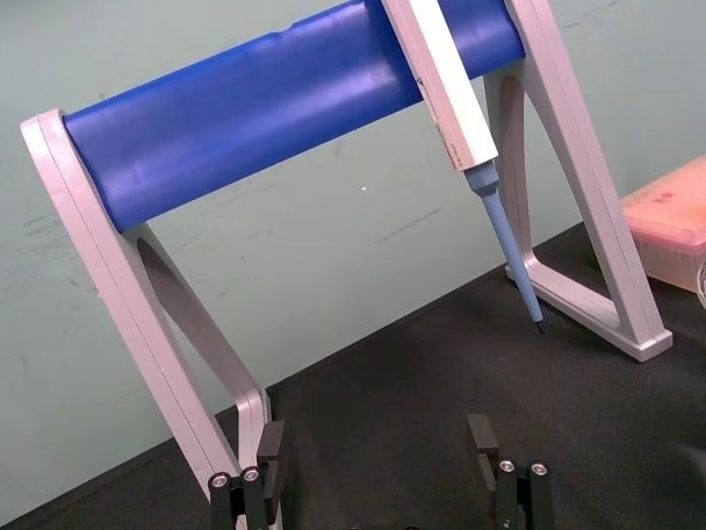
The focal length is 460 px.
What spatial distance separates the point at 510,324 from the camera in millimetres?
358

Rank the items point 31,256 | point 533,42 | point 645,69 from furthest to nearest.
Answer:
point 645,69 > point 31,256 > point 533,42

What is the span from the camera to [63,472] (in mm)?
703

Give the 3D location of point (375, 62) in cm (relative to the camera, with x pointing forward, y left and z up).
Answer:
(26.5, -1.3, 11.8)

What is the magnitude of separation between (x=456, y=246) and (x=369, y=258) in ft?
0.456

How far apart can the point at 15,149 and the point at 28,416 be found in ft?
1.241

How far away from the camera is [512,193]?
13.41 inches

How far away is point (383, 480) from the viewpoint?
283 millimetres

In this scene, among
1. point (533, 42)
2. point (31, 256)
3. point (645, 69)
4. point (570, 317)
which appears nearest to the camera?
point (533, 42)

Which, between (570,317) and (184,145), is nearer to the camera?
(184,145)

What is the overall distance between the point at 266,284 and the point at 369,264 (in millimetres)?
156

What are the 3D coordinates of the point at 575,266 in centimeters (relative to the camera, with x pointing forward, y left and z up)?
(37.7, -18.4, -0.1)

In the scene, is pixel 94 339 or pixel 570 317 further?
pixel 94 339

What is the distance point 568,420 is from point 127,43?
0.614m

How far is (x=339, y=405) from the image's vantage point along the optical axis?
36.7cm

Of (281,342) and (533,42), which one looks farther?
(281,342)

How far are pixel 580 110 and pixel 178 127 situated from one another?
0.761ft

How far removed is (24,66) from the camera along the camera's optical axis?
0.547 m

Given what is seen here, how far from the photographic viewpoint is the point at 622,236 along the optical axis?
0.264 metres

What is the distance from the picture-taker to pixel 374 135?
25.42 inches

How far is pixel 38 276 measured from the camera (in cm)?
60.3

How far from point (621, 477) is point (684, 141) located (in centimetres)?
78.1

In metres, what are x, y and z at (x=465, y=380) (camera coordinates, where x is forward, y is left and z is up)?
(0.328, -0.080, -0.082)
